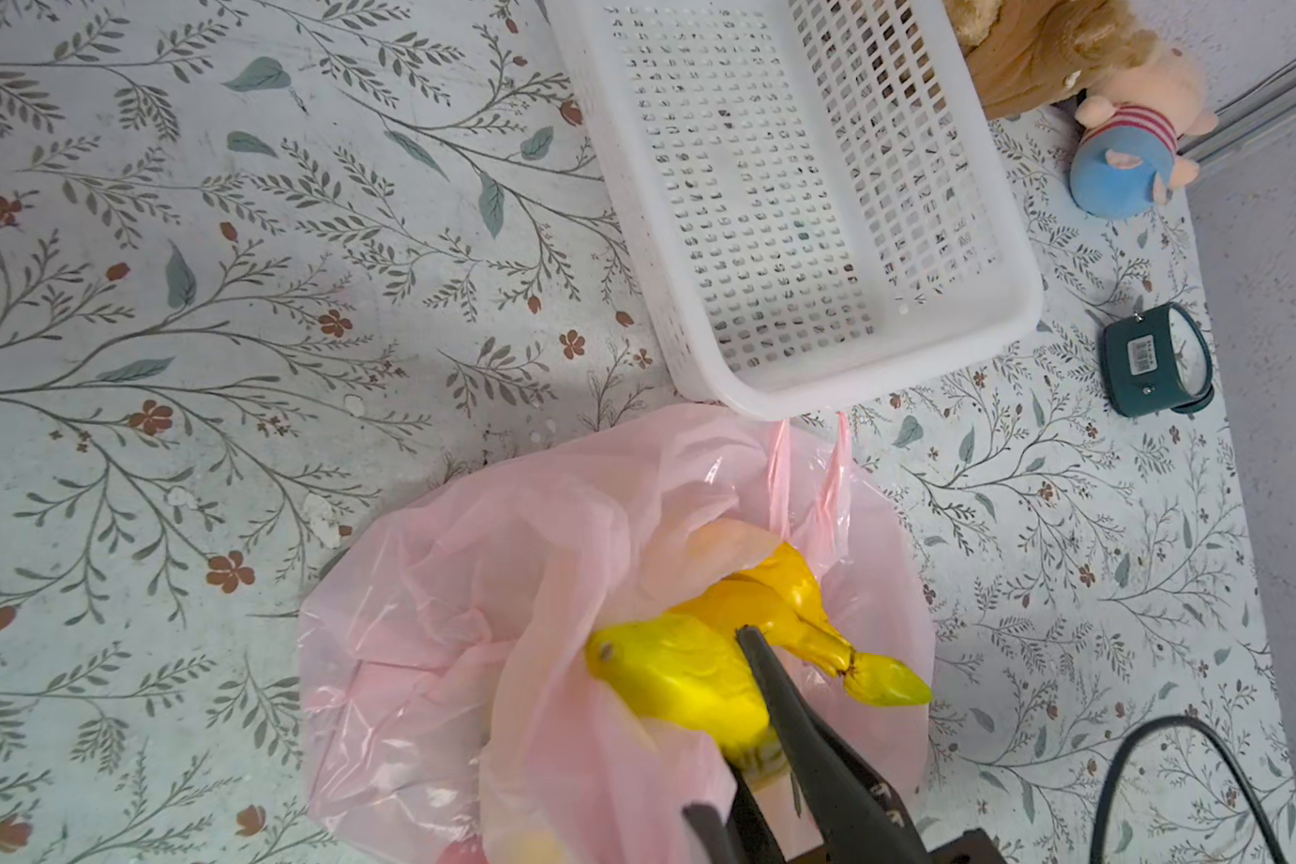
Query: How much jaw opening does the teal alarm clock require? (in centimeters)
Result: 10 cm
